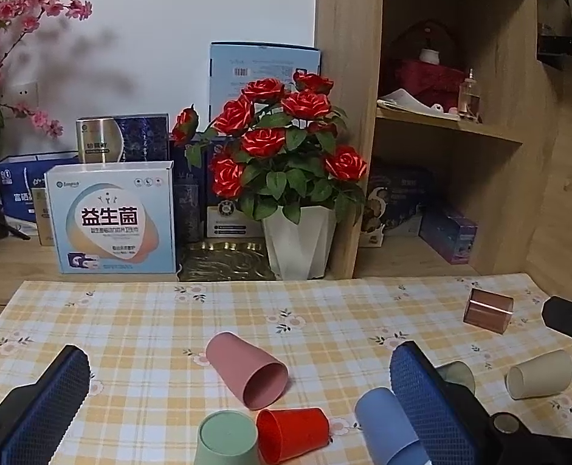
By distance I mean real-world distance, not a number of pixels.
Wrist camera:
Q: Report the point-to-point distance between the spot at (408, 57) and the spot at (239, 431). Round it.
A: 94 centimeters
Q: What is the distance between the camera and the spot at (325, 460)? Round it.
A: 38 centimeters
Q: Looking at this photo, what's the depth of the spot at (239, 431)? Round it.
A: 29 centimeters
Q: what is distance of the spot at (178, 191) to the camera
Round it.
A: 85 centimeters
